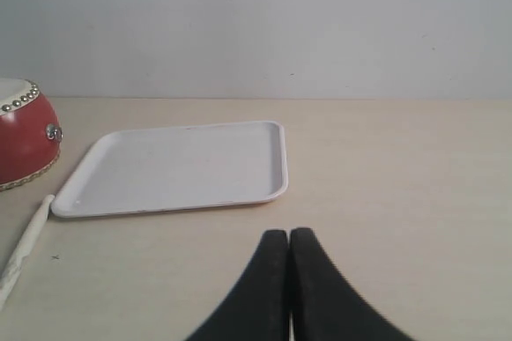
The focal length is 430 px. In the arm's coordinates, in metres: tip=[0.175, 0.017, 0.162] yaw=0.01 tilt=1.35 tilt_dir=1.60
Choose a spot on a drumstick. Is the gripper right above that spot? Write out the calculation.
Drumstick: at (30, 236)
Spot straight below the gripper: below the picture
Offset right in the picture ~ -0.262 m
Offset up in the picture ~ 0.237 m
Picture right, in the arm's axes = (cos(yaw), sin(yaw)) = (cos(0.01), sin(0.01)) = (1.000, 0.010)
Picture up, in the arm's axes = (-sin(yaw), cos(yaw)) = (-0.010, 1.000)
Move = offset right * picture right + offset up * picture up = -0.262 * (1.000, 0.010) + 0.237 * (-0.010, 1.000) = (-0.264, 0.234) m
Target = tip + move = (0.175, 0.017) + (-0.264, 0.234) = (-0.089, 0.251) m
Distance to move = sqrt((-0.264)**2 + 0.234**2) = 0.353 m
Lined up (within 0.02 m)? 0.353 >= 0.02, so no
